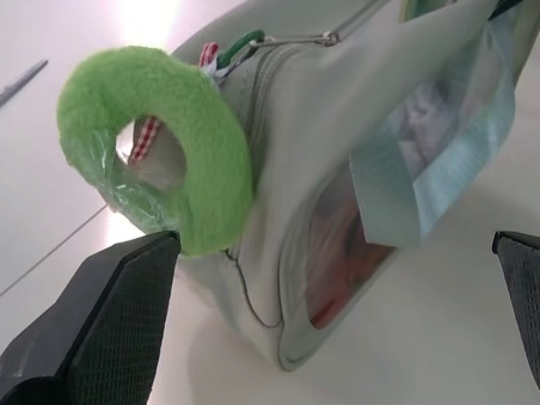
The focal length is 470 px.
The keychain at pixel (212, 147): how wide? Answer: 8.0 cm.
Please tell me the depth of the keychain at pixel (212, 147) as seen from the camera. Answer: 16.3 cm.
